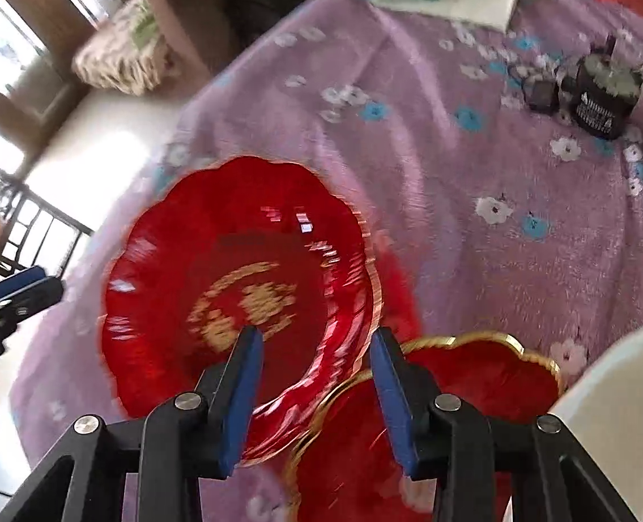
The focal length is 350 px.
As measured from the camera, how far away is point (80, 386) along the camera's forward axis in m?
0.256

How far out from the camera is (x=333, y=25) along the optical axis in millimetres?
344

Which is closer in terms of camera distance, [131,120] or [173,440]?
[173,440]

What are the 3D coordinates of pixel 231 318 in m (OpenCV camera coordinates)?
(-0.065, 0.042, 0.246)

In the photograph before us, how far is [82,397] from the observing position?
251 millimetres

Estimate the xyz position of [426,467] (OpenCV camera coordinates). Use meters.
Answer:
(0.023, 0.046, 0.065)

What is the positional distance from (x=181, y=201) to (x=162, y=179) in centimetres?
8.2

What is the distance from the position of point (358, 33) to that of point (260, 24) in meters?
0.960

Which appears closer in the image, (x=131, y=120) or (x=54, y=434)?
(x=54, y=434)

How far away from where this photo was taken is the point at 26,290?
16.3 centimetres

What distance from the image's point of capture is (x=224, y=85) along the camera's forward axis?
33.7cm

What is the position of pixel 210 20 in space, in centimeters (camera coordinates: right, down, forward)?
(-41.3, -89.6, 102.4)

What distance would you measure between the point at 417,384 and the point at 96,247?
0.344 meters

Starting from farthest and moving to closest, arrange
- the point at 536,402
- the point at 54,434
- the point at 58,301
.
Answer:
1. the point at 54,434
2. the point at 58,301
3. the point at 536,402

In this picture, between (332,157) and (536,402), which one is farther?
(332,157)

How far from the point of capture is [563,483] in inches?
1.86

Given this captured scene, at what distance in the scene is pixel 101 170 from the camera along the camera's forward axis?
5.314 feet

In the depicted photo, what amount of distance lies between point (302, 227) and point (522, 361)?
164 millimetres

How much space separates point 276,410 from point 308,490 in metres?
0.059

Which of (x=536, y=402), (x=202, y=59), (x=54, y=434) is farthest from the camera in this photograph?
(x=202, y=59)

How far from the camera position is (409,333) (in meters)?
0.199

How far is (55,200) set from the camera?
1.694 metres

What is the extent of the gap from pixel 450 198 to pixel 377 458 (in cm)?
17.3
